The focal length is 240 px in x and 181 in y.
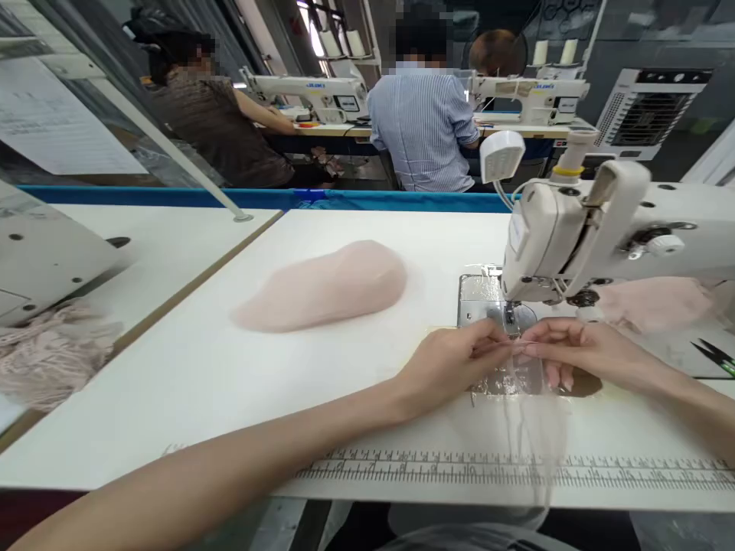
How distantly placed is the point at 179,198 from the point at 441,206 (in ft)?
1.632

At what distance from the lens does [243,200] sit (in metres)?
0.746

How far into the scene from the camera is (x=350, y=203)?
68.4cm

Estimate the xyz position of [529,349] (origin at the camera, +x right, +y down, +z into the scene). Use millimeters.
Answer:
(153, 97, 203)

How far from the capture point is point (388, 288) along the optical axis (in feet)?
1.055

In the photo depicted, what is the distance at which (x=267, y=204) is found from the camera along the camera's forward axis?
725mm

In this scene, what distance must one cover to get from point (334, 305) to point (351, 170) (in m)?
1.562

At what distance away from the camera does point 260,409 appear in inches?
13.32

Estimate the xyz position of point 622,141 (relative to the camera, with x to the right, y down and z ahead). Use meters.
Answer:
(1.834, -1.346, 1.307)

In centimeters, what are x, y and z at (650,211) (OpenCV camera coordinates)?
(15.5, -4.9, 9.3)

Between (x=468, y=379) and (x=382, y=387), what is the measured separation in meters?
0.073

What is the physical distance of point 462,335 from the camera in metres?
0.199

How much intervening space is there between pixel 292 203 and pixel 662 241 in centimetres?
73.6

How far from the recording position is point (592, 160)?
13.6 cm

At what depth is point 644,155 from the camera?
132.3 centimetres

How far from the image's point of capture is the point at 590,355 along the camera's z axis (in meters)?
0.158
